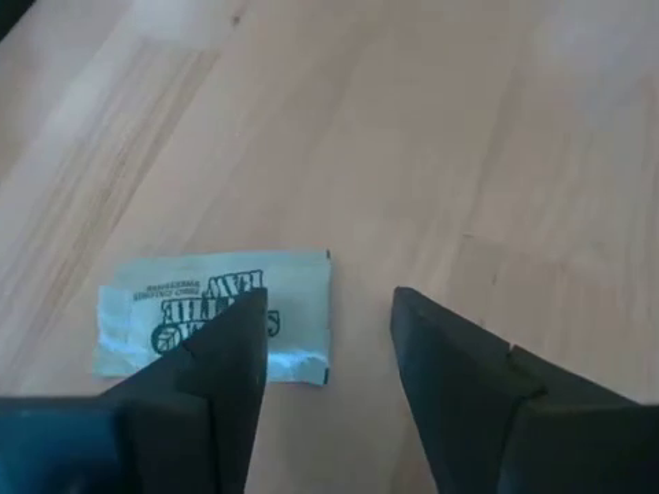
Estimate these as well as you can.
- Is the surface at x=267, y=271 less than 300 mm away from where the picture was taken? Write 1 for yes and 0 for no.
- 1
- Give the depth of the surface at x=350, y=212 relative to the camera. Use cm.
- 12.1 cm
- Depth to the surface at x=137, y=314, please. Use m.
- 0.111 m
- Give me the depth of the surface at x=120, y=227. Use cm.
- 12.3 cm
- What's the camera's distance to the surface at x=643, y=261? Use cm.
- 11.3 cm
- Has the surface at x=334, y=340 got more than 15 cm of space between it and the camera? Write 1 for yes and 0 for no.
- 0
